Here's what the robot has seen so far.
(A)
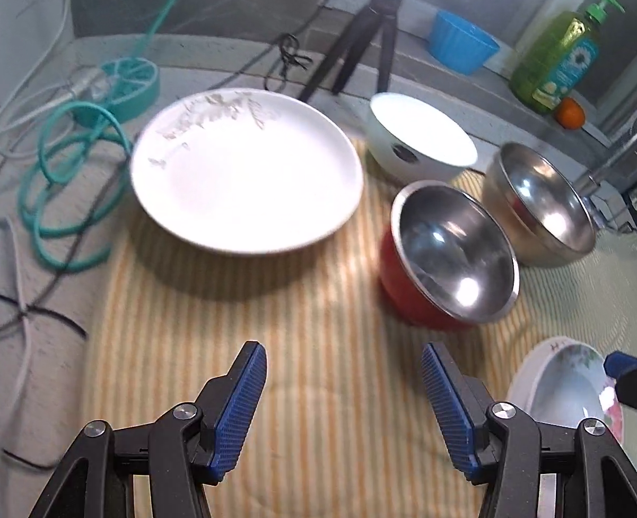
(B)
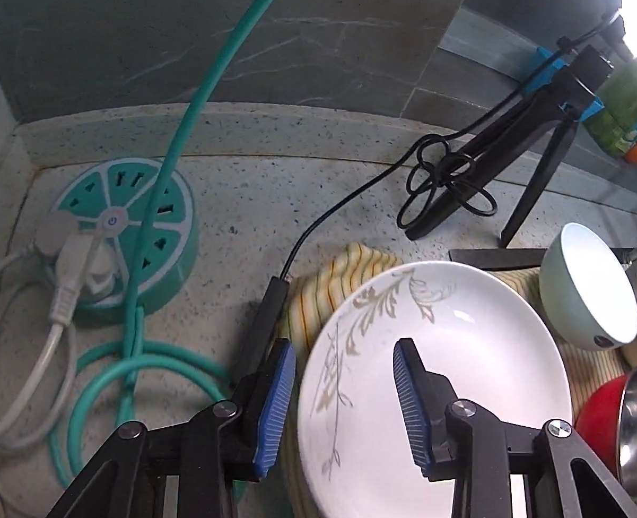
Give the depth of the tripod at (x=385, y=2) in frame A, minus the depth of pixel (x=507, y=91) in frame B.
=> -6.4 cm
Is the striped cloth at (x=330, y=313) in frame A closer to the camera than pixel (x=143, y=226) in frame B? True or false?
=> False
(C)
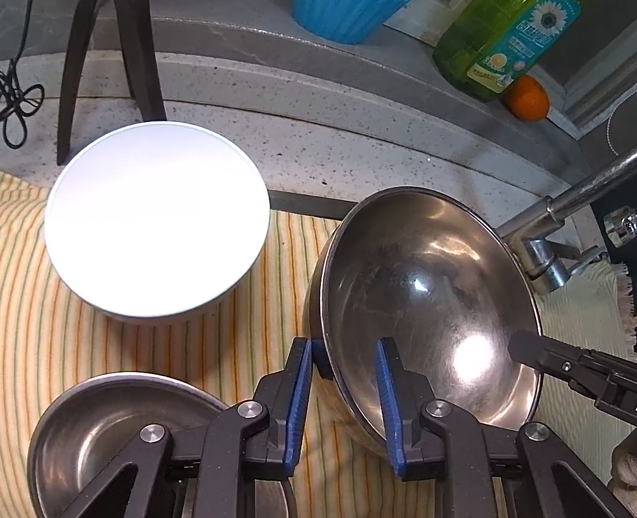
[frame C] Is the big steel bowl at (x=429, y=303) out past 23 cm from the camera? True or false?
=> False
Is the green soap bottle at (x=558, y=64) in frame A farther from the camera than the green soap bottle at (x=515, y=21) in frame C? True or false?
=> True
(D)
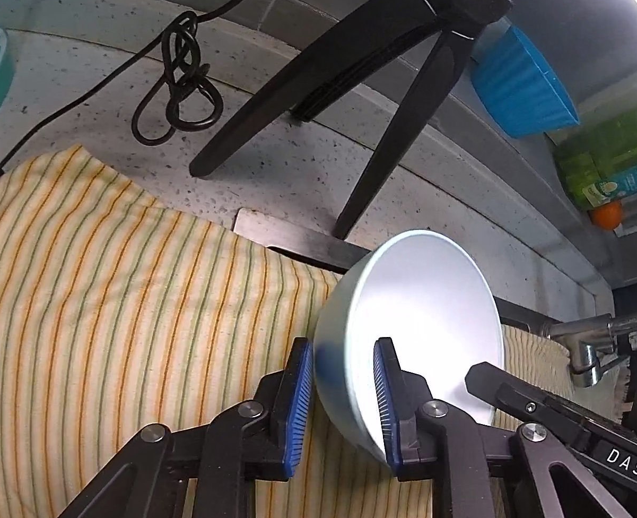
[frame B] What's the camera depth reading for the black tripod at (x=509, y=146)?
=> 18.5 cm
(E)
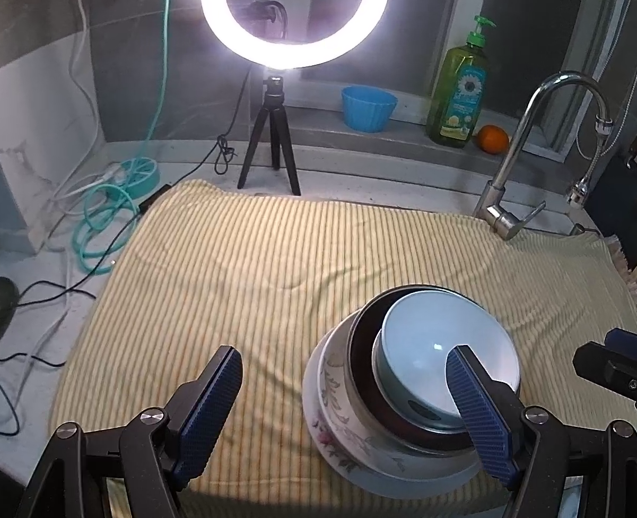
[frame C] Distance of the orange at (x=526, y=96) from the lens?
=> 32.5 cm
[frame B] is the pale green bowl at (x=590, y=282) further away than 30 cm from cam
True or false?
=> False
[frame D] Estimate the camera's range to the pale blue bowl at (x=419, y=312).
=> 17.4 cm
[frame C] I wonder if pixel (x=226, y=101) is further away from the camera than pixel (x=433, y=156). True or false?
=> False
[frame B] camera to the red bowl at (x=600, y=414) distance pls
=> 14.8 cm
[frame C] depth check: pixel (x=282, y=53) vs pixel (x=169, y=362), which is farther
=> Pixel (x=282, y=53)
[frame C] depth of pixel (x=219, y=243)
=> 13.4 cm
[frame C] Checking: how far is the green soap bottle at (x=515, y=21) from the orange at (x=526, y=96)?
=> 13.9 cm
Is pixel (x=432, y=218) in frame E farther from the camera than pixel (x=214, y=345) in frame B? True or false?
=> True
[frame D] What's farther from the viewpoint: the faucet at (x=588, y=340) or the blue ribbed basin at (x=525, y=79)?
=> The faucet
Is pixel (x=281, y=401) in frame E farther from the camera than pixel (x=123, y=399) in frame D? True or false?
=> True
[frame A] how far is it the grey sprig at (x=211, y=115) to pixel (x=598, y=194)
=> 81.9 cm
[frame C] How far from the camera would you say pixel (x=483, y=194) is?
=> 39.0 cm
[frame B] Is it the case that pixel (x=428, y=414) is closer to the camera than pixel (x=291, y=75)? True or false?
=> True
